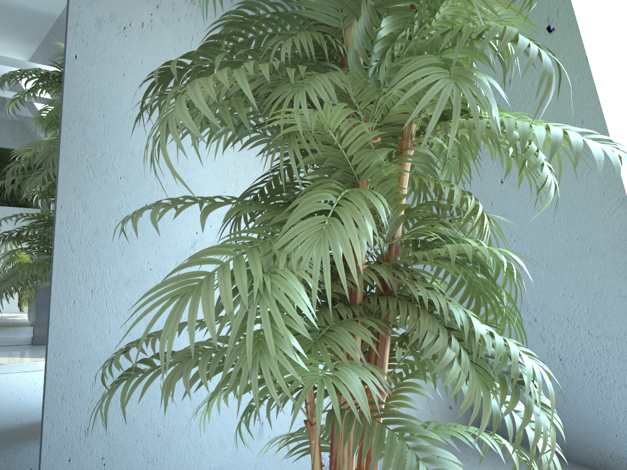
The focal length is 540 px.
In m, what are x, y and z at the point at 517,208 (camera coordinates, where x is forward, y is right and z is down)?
(1.96, 0.74, -0.09)

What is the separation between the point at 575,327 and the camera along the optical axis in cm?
209

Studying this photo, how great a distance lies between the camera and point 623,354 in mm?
2006

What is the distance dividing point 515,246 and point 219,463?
1408 millimetres

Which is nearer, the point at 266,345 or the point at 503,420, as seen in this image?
the point at 266,345

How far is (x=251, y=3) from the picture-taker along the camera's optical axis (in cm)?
128

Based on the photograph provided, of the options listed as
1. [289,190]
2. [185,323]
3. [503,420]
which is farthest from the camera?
[503,420]

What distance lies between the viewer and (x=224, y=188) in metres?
2.08

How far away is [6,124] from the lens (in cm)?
166

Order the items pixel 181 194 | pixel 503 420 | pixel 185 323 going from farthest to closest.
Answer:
pixel 503 420
pixel 181 194
pixel 185 323

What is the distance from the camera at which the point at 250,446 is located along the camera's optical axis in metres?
2.17

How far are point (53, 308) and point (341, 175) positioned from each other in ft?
3.89

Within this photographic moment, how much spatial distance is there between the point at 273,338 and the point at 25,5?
5.05ft

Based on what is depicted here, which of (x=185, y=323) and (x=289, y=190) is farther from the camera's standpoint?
(x=289, y=190)

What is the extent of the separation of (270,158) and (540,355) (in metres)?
1.42

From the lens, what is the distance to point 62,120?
5.72ft

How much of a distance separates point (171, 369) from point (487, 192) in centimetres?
133

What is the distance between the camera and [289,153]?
897 millimetres

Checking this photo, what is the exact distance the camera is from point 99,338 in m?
1.82

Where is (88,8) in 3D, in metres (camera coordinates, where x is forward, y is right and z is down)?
(1.78, -0.74, -0.74)

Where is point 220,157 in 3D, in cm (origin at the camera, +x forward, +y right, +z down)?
(207, -35, -30)

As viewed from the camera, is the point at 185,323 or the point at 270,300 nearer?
the point at 270,300

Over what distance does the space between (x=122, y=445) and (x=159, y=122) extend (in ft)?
4.97
